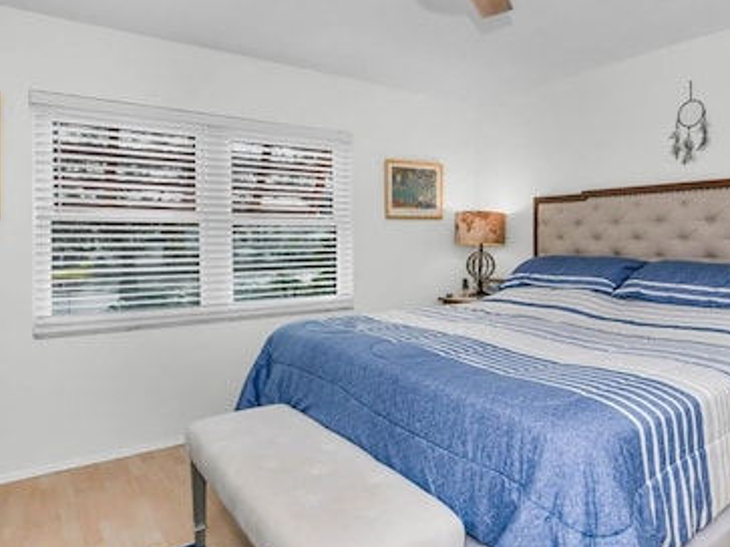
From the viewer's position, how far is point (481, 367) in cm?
176

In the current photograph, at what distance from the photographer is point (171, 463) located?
3.12 meters

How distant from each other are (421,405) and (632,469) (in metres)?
0.62

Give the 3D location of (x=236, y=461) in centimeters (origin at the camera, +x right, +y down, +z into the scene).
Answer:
(-38, 58, 178)

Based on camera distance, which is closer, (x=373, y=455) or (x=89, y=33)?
(x=373, y=455)

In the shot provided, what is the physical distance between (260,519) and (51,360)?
2.10 metres

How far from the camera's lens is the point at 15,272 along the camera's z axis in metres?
3.01

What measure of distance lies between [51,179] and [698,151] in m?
3.42

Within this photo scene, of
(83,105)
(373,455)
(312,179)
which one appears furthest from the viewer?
(312,179)

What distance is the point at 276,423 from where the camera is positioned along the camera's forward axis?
81.7 inches

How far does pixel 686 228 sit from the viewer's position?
293 centimetres

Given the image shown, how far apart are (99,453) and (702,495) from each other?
2.96m

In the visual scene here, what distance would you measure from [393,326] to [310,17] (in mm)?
1614

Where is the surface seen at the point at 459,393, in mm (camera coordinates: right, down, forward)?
(271, 337, 1550)

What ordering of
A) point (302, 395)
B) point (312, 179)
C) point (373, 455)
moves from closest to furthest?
point (373, 455), point (302, 395), point (312, 179)

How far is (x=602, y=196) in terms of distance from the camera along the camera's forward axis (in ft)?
11.2

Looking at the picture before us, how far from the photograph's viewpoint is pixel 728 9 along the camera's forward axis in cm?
255

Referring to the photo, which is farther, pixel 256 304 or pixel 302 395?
pixel 256 304

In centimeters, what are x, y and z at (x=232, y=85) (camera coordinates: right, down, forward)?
(-76, -111, 352)

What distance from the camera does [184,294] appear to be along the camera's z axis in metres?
3.45

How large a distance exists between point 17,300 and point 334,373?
1841mm

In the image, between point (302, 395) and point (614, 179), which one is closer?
point (302, 395)

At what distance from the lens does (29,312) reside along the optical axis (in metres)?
3.04
